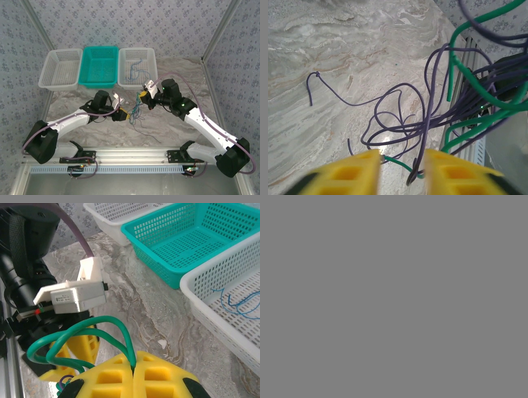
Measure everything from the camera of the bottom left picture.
**How far is pixel (37,358) from where the picture was taken in mm?**
85 mm

**Report the point-to-point distance between pixel (208,312) and pixel (30,335). Use mm.**
257 mm

**What's the camera depth reading for pixel (124,227) in mm?**
454 mm

**Determine whether pixel (132,372) is positioned farther from the camera than pixel (208,312). True or false?**
false

**Depth estimate for pixel (64,236), please. Use mm.**
656 mm

